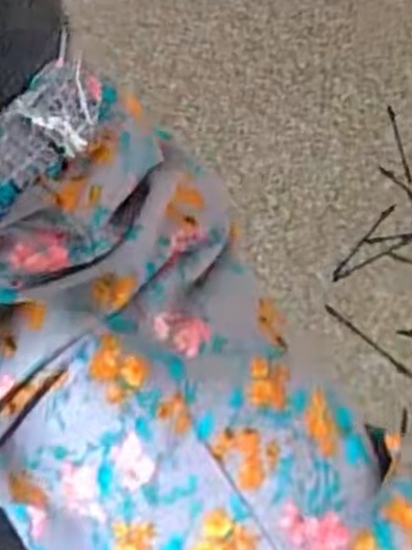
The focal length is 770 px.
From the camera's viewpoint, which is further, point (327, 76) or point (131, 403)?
point (327, 76)

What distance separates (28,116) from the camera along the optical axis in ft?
0.61

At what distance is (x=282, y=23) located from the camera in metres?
1.05

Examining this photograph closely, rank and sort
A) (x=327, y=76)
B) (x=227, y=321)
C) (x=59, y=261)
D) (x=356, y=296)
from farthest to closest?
(x=327, y=76), (x=356, y=296), (x=227, y=321), (x=59, y=261)

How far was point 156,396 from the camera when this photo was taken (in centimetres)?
21.6

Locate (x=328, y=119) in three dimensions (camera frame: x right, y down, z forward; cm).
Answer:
(15.8, -20.1, 96.8)

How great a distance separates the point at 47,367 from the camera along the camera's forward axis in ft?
0.74

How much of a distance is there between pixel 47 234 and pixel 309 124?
80.3 cm

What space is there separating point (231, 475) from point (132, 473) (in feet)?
0.09

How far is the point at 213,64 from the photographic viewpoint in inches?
39.99

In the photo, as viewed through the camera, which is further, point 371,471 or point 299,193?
point 299,193

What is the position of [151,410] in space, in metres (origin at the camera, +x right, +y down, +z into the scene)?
(-0.014, 0.035, 0.218)

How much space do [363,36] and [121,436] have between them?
3.015 feet

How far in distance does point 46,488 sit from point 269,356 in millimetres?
74

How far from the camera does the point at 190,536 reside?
22.3 centimetres

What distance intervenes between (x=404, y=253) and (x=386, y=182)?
0.10m

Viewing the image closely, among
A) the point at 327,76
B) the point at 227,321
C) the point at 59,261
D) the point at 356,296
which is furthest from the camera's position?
the point at 327,76

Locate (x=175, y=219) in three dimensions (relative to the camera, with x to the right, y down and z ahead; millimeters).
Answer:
(-9, -17, 237)

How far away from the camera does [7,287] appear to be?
8.29 inches

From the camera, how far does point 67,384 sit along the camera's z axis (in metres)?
0.23

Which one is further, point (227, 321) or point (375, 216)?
point (375, 216)

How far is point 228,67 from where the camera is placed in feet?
3.33

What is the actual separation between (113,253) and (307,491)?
8.6cm
